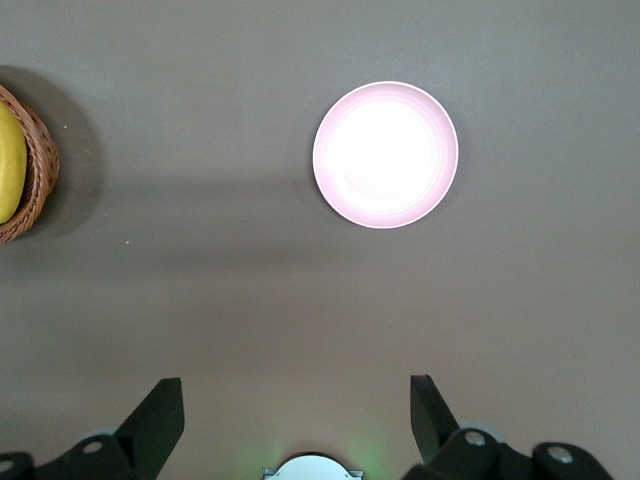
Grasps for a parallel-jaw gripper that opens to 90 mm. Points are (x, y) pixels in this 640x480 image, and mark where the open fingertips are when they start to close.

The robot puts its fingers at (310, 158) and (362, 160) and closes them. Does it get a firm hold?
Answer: Yes

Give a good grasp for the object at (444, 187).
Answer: [[345, 224], [374, 174]]

